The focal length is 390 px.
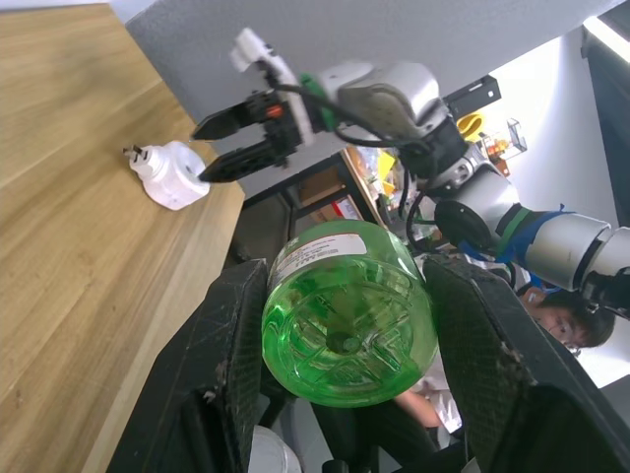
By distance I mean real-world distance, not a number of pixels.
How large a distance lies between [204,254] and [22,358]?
219 mm

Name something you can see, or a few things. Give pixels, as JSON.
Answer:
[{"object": "person", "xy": [555, 315]}]

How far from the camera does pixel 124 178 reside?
0.353 meters

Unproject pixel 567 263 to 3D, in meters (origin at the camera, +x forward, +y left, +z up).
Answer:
(0.314, -0.207, -0.023)

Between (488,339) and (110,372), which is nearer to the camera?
(488,339)

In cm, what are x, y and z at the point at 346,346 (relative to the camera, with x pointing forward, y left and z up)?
(9.5, -0.8, -2.7)

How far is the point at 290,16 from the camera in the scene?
603 mm

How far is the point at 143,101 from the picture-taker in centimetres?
44.4

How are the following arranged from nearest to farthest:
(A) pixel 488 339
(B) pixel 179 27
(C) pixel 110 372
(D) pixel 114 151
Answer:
1. (A) pixel 488 339
2. (C) pixel 110 372
3. (D) pixel 114 151
4. (B) pixel 179 27

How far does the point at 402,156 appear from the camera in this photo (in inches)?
14.25

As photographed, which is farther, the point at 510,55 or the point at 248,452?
the point at 510,55

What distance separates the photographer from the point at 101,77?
0.391 m

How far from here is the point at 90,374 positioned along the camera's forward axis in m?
0.242

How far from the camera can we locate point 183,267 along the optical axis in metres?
0.378

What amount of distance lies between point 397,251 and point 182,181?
324 mm

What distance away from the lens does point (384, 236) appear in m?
0.103

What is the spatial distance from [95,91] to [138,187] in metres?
0.103

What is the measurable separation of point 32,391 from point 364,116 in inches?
11.47
